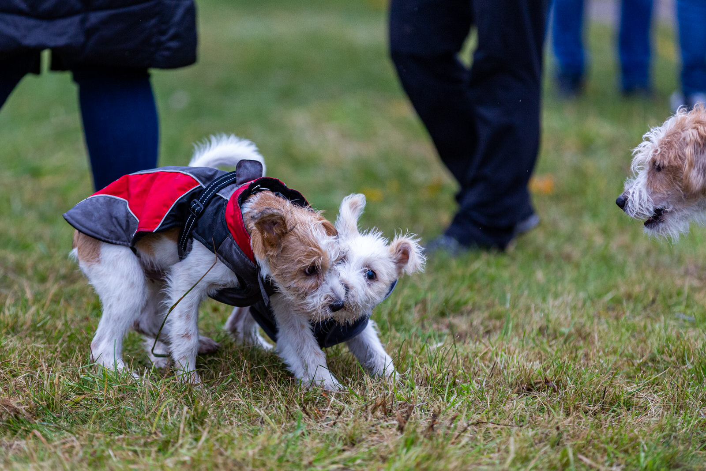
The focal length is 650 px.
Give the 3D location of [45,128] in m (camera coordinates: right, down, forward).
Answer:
(-3.23, -1.13, 6.84)

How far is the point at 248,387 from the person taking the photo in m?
2.37

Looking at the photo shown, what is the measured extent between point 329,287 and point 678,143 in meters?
1.43

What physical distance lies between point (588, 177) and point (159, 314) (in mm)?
3943

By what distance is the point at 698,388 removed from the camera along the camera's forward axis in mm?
2416

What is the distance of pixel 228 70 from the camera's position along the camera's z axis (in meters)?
9.86

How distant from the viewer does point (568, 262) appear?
413 cm

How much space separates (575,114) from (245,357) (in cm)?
565

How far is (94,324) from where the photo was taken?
2900mm

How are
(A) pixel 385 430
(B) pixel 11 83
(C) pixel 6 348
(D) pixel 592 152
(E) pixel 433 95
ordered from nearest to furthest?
1. (A) pixel 385 430
2. (C) pixel 6 348
3. (B) pixel 11 83
4. (E) pixel 433 95
5. (D) pixel 592 152

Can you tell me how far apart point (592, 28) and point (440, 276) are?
1257 centimetres

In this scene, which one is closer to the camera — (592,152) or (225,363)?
(225,363)

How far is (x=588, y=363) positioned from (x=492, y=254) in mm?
1446

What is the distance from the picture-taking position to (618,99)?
796 centimetres

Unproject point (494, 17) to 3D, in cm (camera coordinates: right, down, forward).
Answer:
(79, -121, 361)

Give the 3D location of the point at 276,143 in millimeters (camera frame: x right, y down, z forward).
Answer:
(-750, -899, 6383)

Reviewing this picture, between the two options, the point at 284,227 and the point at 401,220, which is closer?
the point at 284,227

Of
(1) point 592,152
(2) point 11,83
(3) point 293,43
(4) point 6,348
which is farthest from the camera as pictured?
(3) point 293,43

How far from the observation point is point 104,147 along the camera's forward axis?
326 cm

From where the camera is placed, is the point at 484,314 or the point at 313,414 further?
the point at 484,314

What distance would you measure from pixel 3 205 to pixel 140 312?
2.73m

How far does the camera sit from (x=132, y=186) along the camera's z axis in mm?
2488

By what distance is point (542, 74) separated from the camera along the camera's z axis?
13.4 ft
